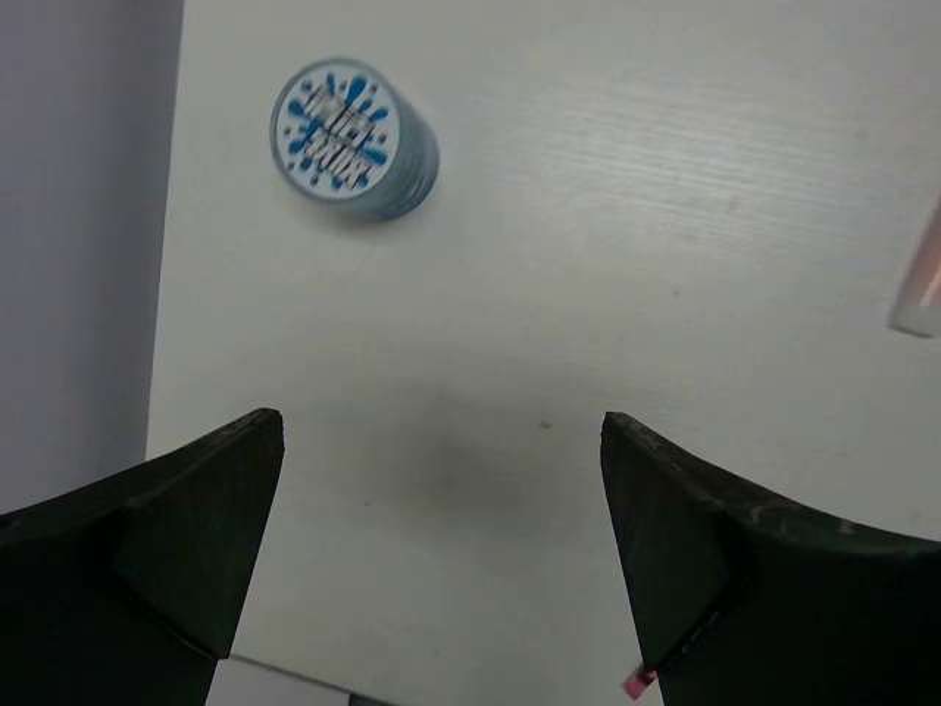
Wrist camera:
Could you tell me how far to the left or right the round blue can at [355, 147] is from the fingers?
(A) right by 4.2 cm (B) left by 4.2 cm
-> (B)
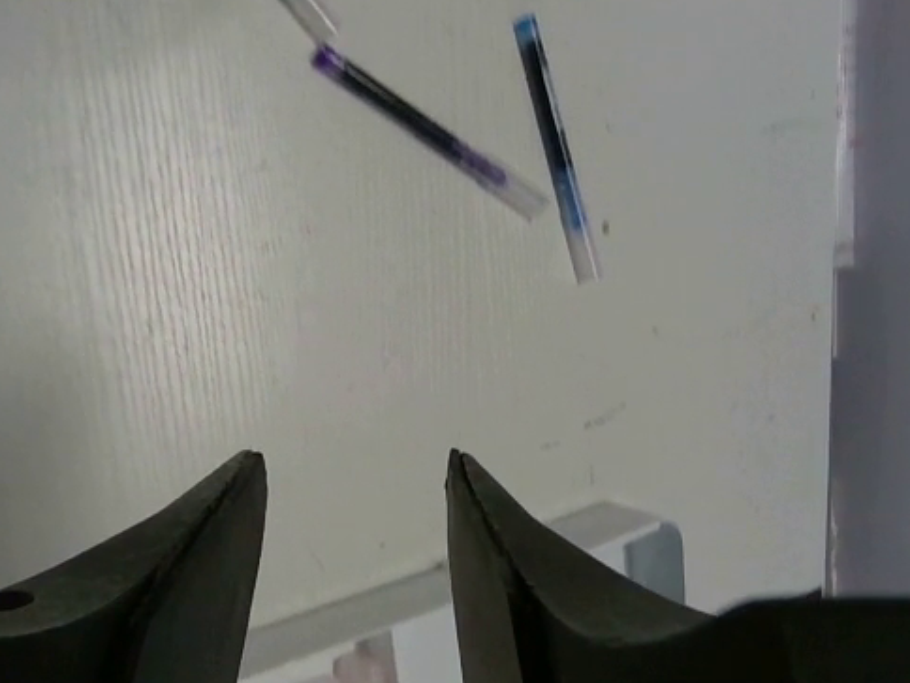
Could you tell me how far to the left or right the blue pen at [583, 256] is from the fingers?
(A) left by 11.6 cm (B) right by 11.6 cm
-> (B)
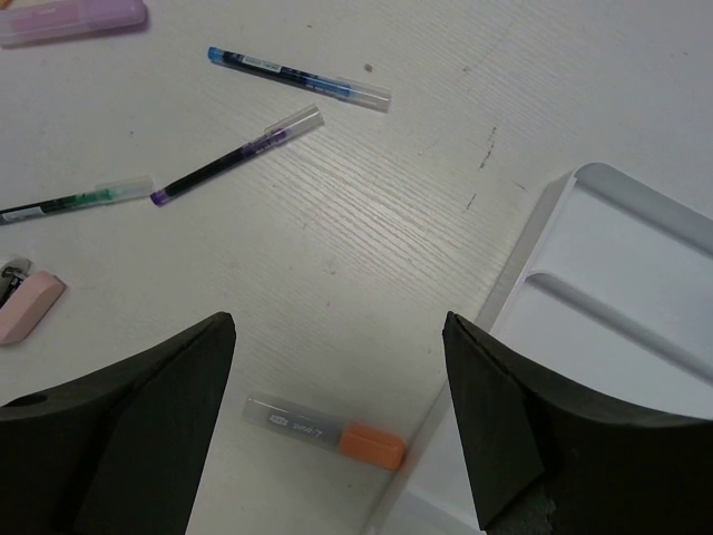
Could you tell me how far to the left or right the highlighter at [362, 443] is from the fingers?
-> right by 1.0 cm
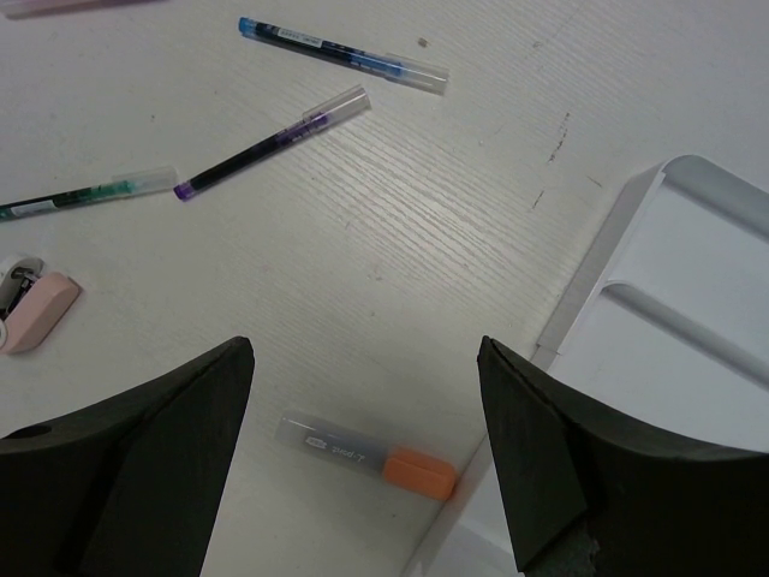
Could you tell me how far to the left or right the highlighter at [410, 469] is from the fingers?
(A) right by 2.2 cm (B) left by 2.2 cm
-> (A)
